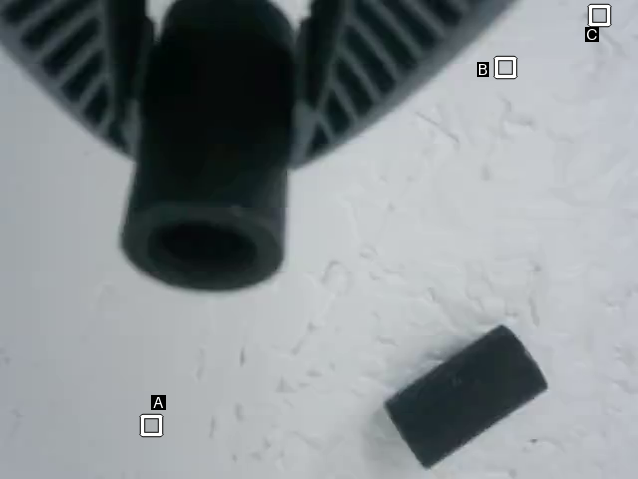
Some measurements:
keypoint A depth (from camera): 23cm
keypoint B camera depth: 22cm
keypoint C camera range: 22cm
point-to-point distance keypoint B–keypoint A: 25cm
